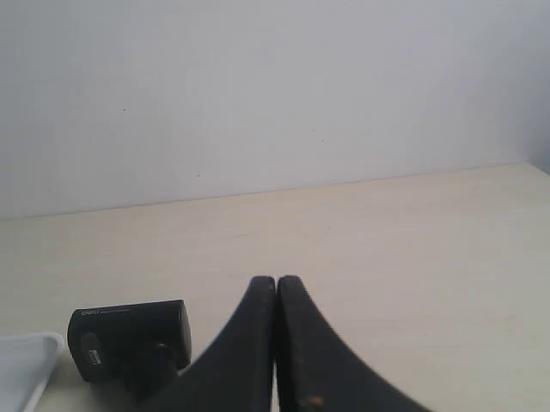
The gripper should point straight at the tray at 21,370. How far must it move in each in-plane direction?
Left: 9.2 inches, down: 8.9 inches.
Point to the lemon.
Not visible.
